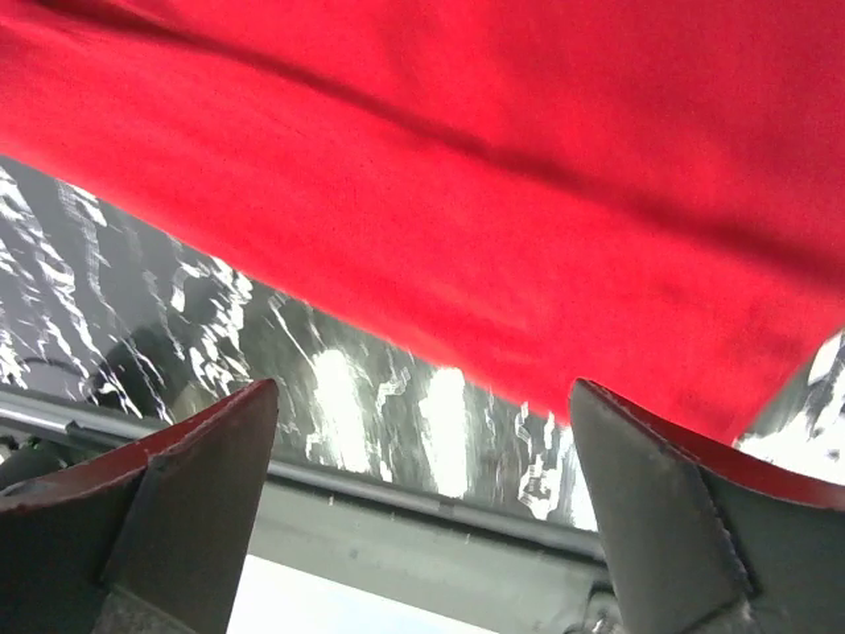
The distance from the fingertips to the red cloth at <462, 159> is 111 millimetres.
